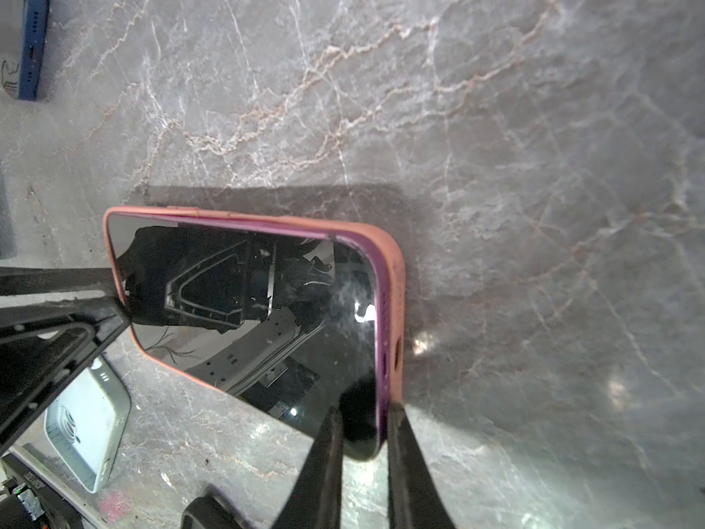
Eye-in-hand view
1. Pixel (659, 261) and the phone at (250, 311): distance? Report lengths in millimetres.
116
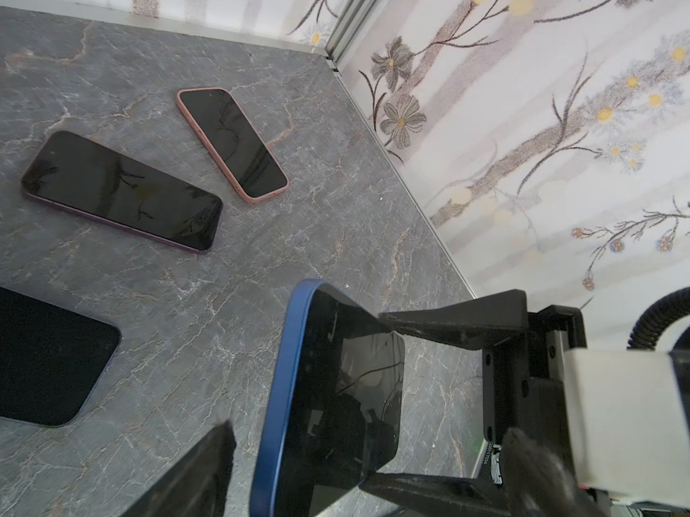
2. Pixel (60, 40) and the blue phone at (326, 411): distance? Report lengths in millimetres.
450
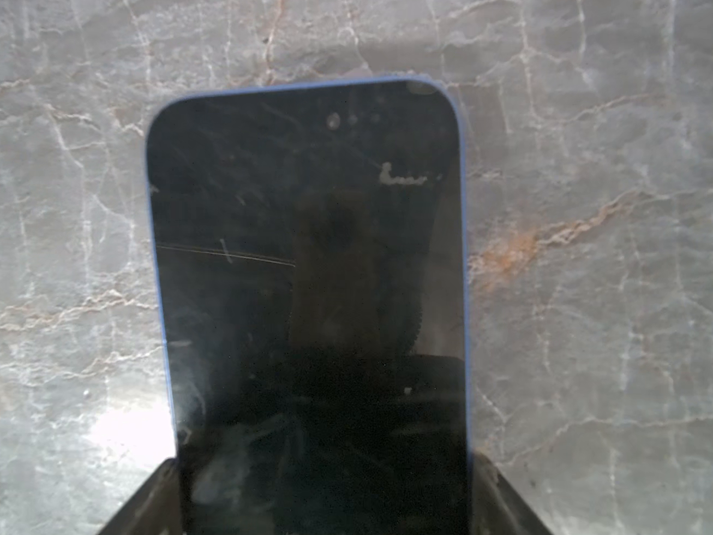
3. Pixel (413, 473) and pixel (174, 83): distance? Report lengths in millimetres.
122
